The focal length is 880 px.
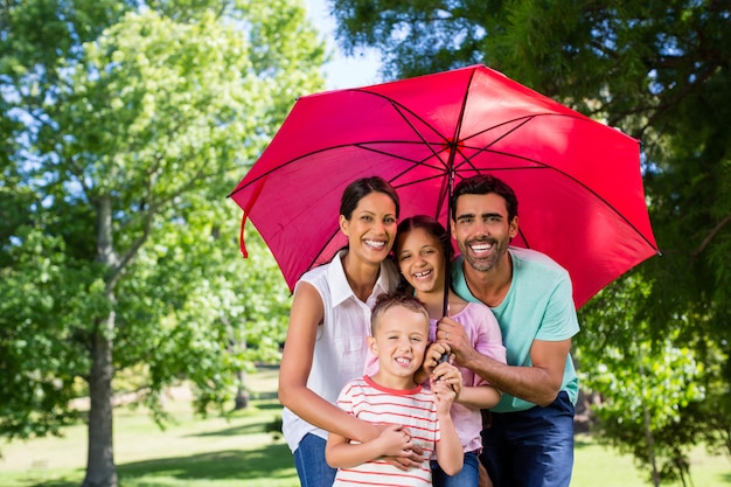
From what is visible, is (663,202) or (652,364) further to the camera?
(652,364)

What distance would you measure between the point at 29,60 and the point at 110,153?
8.06 feet

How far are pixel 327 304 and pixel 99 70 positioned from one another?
14.2m

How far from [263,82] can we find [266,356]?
19.6 feet

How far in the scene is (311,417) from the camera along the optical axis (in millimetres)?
2893

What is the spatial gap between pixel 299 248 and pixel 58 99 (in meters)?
14.3

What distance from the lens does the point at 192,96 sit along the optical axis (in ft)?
53.5

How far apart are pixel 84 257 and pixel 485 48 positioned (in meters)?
14.8

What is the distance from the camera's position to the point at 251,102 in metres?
16.9

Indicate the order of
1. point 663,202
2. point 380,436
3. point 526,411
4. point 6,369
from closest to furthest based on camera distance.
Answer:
point 380,436
point 526,411
point 663,202
point 6,369

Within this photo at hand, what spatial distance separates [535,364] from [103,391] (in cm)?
1565

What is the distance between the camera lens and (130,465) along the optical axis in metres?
22.7

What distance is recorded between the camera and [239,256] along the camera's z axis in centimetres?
1797

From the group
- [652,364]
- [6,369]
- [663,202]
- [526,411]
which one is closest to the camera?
[526,411]

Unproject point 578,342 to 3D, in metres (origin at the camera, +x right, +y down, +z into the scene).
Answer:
(1.52, 0.71, 6.26)

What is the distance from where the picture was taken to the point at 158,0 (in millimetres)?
18453

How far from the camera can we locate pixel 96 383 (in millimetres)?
17578

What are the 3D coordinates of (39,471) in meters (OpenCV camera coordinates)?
(-7.82, 5.45, 21.08)

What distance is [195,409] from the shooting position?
1934 cm

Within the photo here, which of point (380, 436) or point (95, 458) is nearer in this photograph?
point (380, 436)

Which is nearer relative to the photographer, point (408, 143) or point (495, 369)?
point (495, 369)

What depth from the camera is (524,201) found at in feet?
12.5

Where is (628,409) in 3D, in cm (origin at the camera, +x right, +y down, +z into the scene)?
(368, 232, 1230)
